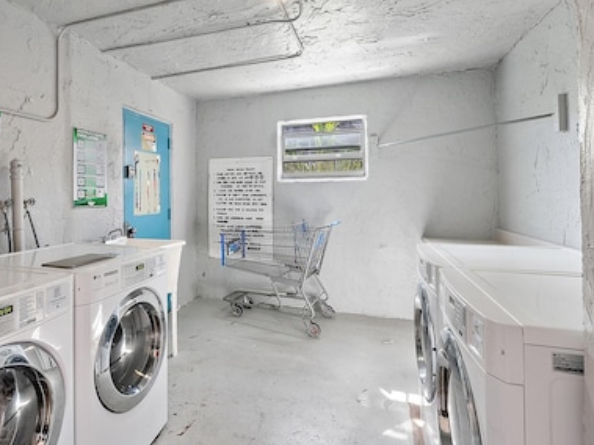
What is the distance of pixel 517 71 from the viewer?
2.86 m

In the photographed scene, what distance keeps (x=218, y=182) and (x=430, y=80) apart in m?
2.14

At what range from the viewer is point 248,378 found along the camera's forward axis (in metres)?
2.35

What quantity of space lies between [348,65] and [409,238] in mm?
1611

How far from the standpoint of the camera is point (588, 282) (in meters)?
0.88

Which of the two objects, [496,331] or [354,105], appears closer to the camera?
[496,331]

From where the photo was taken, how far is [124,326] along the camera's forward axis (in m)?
1.58

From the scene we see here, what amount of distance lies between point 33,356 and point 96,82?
6.49 ft

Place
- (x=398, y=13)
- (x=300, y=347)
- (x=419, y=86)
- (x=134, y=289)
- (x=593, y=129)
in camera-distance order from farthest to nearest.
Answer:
1. (x=419, y=86)
2. (x=300, y=347)
3. (x=398, y=13)
4. (x=134, y=289)
5. (x=593, y=129)

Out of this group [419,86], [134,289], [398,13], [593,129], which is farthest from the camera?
[419,86]

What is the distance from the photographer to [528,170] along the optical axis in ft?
9.12

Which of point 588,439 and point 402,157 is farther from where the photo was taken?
point 402,157

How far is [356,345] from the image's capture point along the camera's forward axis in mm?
3035

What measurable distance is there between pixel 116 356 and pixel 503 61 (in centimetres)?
337

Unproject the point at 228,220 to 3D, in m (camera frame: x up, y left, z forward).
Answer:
(0.03, 0.76, 3.80)

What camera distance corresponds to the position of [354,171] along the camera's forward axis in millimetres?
3645

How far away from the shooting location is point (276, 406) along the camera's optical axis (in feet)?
6.85

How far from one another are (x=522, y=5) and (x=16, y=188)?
2.89m

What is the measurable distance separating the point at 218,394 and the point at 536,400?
1.68m

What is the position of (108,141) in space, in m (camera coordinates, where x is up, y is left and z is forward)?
(0.58, 1.36, 2.40)

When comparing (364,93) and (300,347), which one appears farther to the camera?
(364,93)

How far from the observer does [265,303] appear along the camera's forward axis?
12.3 feet

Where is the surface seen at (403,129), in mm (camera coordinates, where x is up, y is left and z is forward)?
(847, -885, 3557)
